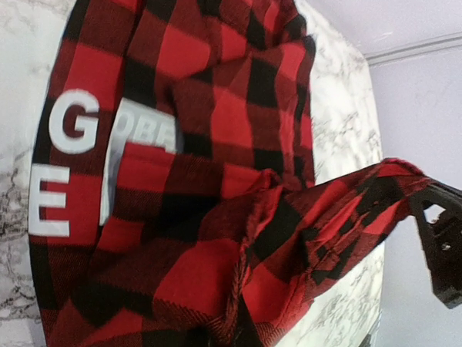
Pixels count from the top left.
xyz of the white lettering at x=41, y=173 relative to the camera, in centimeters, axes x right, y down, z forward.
-9.2, 0.3, 11.3
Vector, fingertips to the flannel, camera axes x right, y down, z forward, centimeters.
-0.2, -2.0, 1.1
